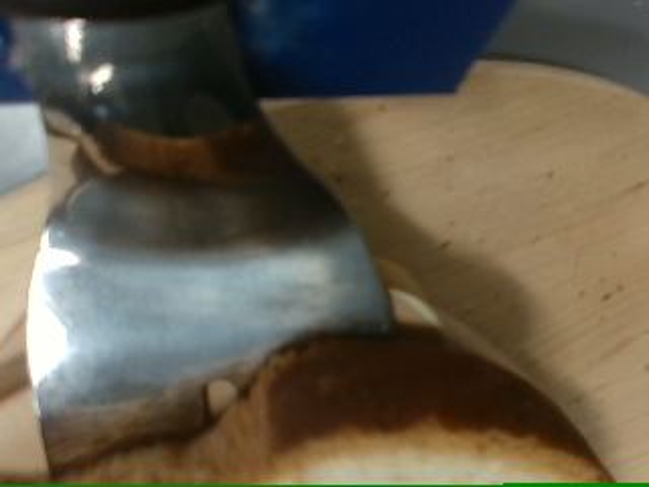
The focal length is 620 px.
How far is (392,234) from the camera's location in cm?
10.5

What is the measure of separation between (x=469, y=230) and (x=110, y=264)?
6.0 cm

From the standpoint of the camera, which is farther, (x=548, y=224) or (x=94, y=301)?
(x=548, y=224)

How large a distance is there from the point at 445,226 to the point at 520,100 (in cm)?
2.4

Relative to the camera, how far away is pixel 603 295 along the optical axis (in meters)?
0.117

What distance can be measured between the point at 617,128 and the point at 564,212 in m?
0.016

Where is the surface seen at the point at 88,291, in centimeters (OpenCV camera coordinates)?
(-3.1, 0.6, 7.8)

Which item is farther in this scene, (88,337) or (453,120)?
(453,120)

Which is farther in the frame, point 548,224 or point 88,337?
point 548,224

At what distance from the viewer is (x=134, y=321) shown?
7.8 cm

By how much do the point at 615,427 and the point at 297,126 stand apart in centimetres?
8.9

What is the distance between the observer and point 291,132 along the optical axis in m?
0.097

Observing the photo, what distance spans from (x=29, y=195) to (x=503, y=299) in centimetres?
8.2

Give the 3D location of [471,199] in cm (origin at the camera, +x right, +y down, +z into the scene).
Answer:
(2.3, -0.7, 10.6)

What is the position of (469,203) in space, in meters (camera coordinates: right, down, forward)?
(0.023, -0.006, 0.106)

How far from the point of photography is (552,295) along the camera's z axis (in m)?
0.115

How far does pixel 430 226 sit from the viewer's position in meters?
0.106

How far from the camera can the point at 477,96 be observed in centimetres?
10.1

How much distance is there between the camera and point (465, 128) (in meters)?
0.102

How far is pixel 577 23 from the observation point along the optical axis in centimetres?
11.9

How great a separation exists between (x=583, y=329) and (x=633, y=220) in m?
0.022
